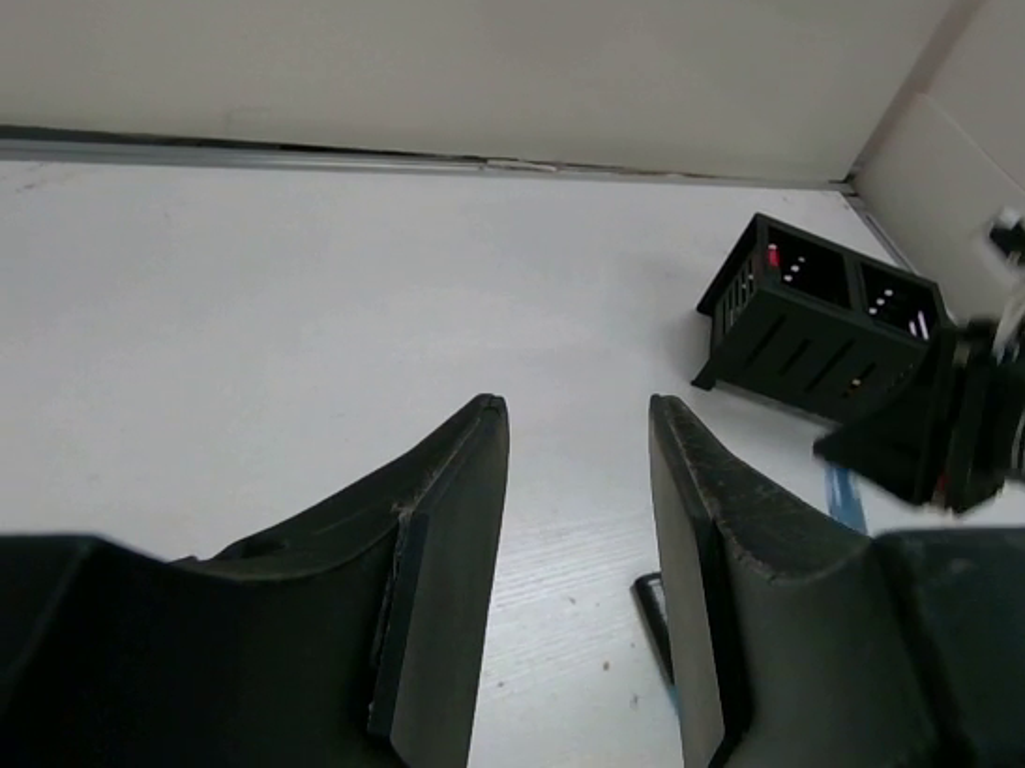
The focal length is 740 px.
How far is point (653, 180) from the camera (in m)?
0.882
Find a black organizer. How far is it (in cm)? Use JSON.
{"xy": [821, 326], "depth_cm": 59.3}
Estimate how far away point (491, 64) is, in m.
0.718
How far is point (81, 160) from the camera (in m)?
0.599
